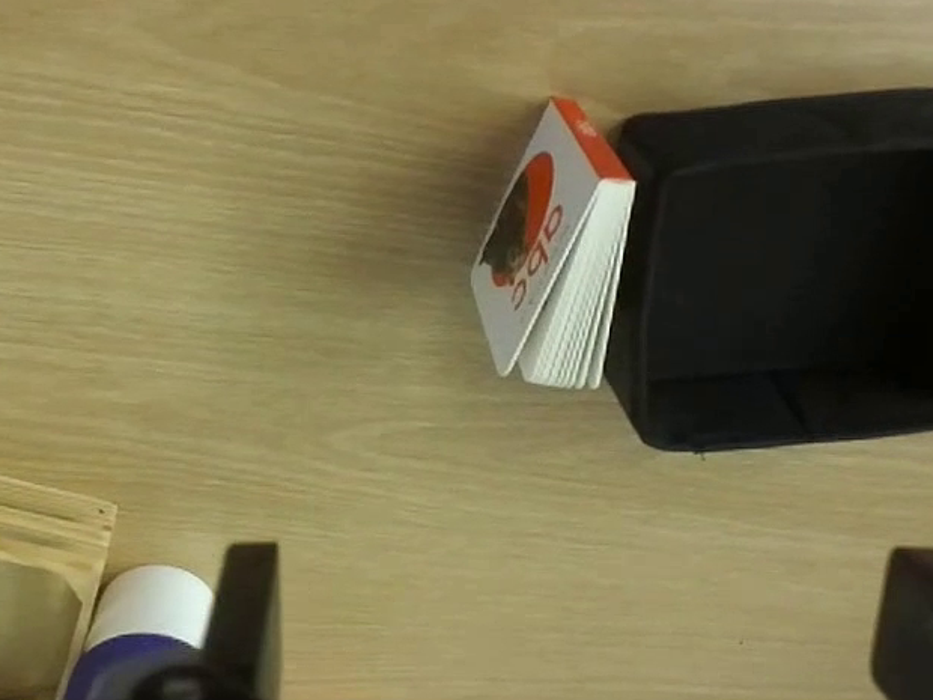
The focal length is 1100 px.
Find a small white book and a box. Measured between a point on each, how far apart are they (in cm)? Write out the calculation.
Small white book: pixel (543, 274), depth ≈ 43.2 cm
Box: pixel (844, 214), depth ≈ 51.3 cm
Offset in the image plane ≈ 15.7 cm
Depth offset = 51.3 - 43.2 = 8.1 cm
Distance = √(offset in the image plane² + depth offset²) = √(15.7² + 8.1²) = 17.7 cm
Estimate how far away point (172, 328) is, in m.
0.537
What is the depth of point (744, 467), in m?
0.601
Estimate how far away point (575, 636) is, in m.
0.666
